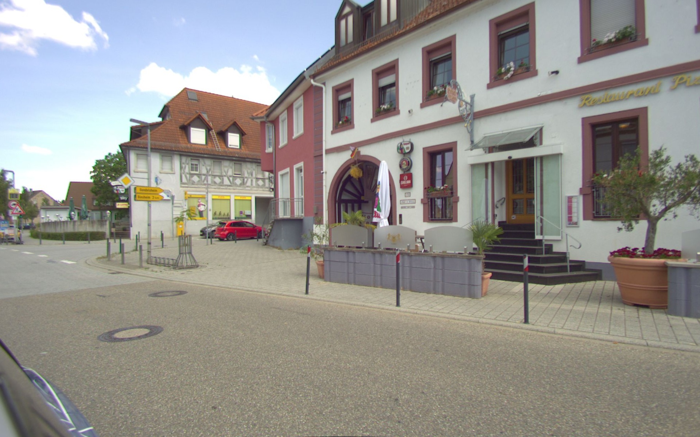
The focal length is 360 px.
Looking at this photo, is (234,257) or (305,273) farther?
(234,257)

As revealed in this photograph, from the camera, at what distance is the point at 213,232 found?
24772 mm

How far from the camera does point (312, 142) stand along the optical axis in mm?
16575

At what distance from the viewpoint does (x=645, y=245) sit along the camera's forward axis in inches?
261

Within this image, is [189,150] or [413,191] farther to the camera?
[189,150]

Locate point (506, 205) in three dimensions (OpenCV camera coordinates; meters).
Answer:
(4.96, -0.35, 11.10)

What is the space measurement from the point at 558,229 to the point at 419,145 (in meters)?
4.98

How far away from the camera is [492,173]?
34.7ft

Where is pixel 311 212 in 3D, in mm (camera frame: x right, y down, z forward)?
(-1544, -223, 16788)

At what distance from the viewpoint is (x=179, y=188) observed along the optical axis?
31683 mm

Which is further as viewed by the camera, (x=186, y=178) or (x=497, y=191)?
(x=186, y=178)

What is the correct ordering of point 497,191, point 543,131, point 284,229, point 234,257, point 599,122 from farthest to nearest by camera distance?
point 284,229 → point 234,257 → point 497,191 → point 543,131 → point 599,122

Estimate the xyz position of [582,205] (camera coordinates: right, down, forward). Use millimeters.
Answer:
(5872, -290, 8979)

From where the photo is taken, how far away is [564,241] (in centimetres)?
925

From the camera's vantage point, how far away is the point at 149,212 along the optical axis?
30.2m

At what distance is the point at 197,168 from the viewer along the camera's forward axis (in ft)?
108

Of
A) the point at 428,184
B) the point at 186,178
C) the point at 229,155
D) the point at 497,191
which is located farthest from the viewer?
the point at 229,155

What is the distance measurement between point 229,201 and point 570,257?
30552 mm

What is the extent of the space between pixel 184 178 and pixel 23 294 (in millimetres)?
25960

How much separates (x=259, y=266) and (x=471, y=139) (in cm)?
771

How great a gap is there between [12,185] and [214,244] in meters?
20.3

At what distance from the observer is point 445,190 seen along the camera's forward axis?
11.5m

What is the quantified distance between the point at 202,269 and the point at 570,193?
1064 centimetres
